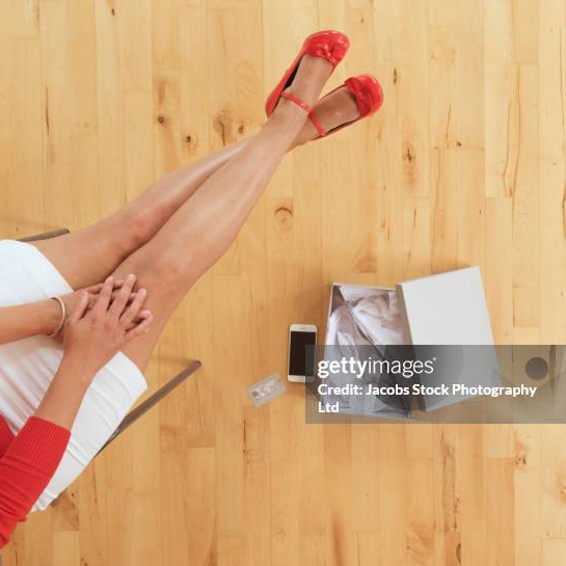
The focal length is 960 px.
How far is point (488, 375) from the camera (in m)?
2.131
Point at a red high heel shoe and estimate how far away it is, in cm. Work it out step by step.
Position in the image: (312, 48)
Endpoints: (266, 114), (340, 32)
Apparent span = √((340 − 266)² + (114 − 32)²) = 110 px
True span ≈ 21.9 cm
Distance from the camera = focal length × true span ÷ apparent span = 960 × 21.9 ÷ 110 = 191.1 cm
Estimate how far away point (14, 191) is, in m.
2.237
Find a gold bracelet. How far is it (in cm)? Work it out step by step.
Position in the image: (61, 317)
Endpoints: (57, 335), (60, 299)
Apparent span = √((60 − 57)² + (335 − 299)²) = 36 px
True span ≈ 6.3 cm
Distance from the camera = focal length × true span ÷ apparent span = 960 × 6.3 ÷ 36 = 168.0 cm
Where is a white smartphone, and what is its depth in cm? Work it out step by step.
Position in the image: (300, 351)
Endpoints: (297, 381), (303, 324)
Apparent span = √((303 − 297)² + (381 − 324)²) = 57 px
True span ≈ 13.4 cm
Distance from the camera = focal length × true span ÷ apparent span = 960 × 13.4 ÷ 57 = 225.7 cm
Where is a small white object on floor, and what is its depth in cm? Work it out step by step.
Position in the image: (266, 389)
Endpoints: (249, 398), (283, 381)
Apparent span = √((283 − 249)² + (398 − 381)²) = 38 px
True span ≈ 8.7 cm
Distance from the camera = focal length × true span ÷ apparent span = 960 × 8.7 ÷ 38 = 219.8 cm
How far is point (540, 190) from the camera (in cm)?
226.2
